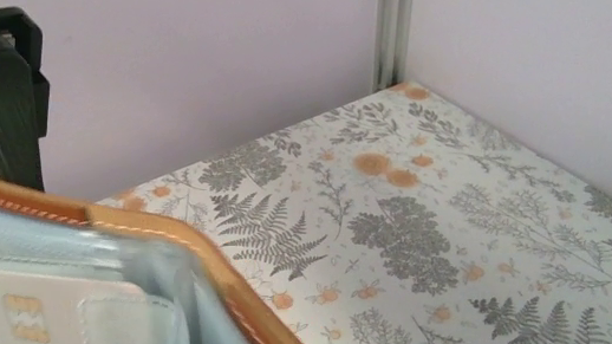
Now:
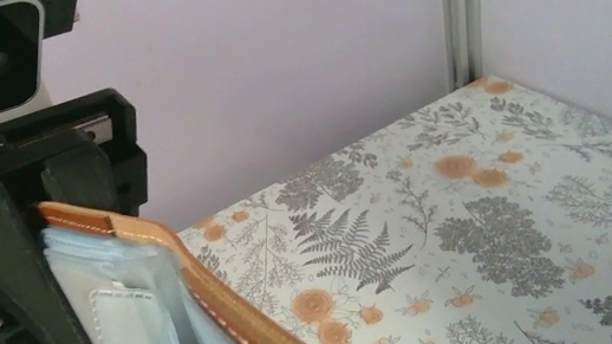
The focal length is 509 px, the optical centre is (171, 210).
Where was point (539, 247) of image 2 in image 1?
[439, 248]
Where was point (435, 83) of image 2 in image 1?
[360, 81]
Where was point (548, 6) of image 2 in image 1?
[471, 22]
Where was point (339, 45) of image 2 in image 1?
[278, 30]
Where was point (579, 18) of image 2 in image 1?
[496, 37]
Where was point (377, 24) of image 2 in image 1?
[316, 14]
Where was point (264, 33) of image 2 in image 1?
[205, 5]
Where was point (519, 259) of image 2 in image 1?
[421, 257]
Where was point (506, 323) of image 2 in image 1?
[404, 317]
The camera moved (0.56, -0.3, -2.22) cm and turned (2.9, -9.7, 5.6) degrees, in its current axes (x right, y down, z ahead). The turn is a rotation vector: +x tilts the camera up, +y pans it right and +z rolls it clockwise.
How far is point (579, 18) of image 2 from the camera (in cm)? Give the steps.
Match in image 1: (496, 37)
Lens distortion: too large to triangulate
Estimated depth: about 51.9 cm
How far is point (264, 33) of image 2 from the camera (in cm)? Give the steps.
Match in image 1: (205, 5)
Lens distortion: small
With the camera's turn undone = (205, 5) rotated by (-2.9, 9.7, -5.6) degrees = (272, 24)
Parallax in y = 24 - 33 = -9 px, too small to triangulate
Estimated depth: about 60.2 cm
